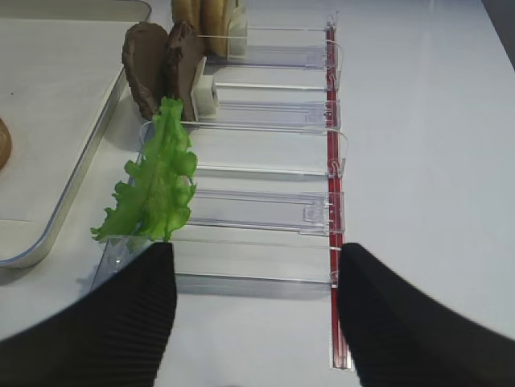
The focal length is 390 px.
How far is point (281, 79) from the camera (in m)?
0.44
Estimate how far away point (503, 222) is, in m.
0.32
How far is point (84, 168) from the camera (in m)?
0.36
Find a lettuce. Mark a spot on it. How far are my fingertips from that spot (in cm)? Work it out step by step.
Where the fingertips would meet: pixel (259, 290), depth ≈ 11.9 cm
Lettuce: pixel (153, 189), depth ≈ 25.8 cm
Forward = object depth - fingertip depth = 25.8 - 11.9 = 13.9 cm
Right of the fingertips ≈ -7.0 cm
Down from the fingertips ≈ -2.7 cm
Distance = √(forward² + right² + down²) = √(13.9² + (-7.0)² + (-2.7)²) = 15.8 cm
